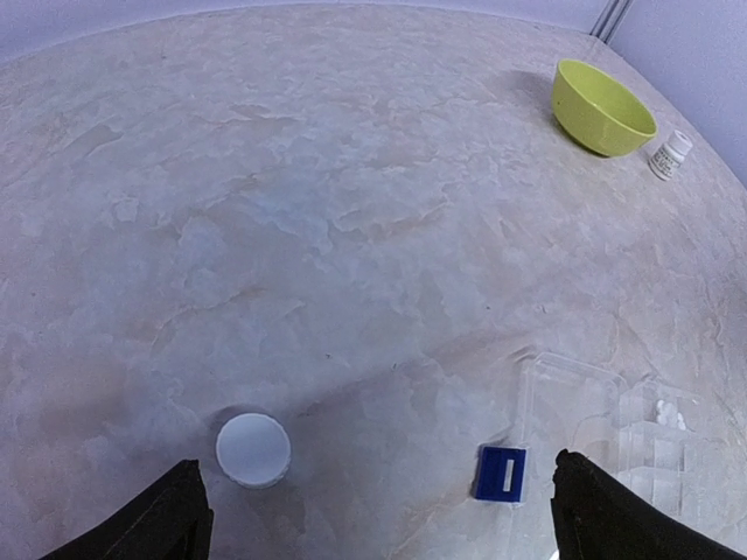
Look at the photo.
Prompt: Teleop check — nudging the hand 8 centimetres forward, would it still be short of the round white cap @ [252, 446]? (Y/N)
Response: N.

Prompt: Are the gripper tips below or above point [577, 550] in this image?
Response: Above.

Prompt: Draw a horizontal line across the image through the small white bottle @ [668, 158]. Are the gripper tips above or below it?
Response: Below.

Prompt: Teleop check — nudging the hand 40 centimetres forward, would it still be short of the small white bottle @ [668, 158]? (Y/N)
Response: N.

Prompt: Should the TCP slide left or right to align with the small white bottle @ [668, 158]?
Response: Right.

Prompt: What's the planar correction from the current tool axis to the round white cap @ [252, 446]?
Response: Left: 0.048 metres / down: 0.034 metres.

